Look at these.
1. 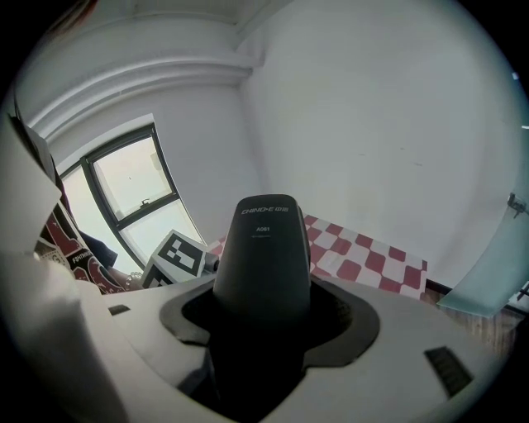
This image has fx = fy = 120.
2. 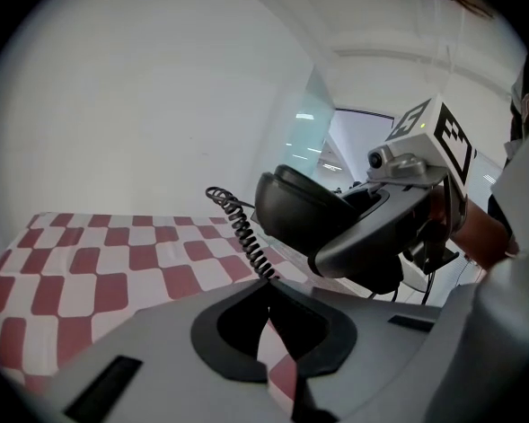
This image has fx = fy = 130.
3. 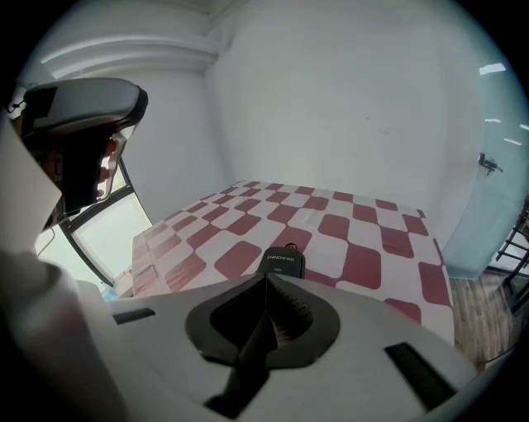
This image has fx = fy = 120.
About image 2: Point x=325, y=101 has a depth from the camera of one hundred forty-one centimetres.
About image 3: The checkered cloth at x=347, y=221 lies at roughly twenty-seven centimetres from the camera.
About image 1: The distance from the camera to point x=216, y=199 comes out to one hundred forty-two centimetres.
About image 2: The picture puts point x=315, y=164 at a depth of one hundred eighty-eight centimetres.
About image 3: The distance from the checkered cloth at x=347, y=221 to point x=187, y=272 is thirty-six centimetres.
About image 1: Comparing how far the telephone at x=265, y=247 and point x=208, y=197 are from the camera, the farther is point x=208, y=197.
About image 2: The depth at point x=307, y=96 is one hundred eighteen centimetres.
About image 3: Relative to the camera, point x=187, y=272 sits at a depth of twenty-one centimetres.
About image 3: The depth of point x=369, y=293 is thirteen centimetres.
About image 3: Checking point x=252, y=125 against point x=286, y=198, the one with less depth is point x=286, y=198.
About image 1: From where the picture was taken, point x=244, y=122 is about one hundred thirty-eight centimetres away.
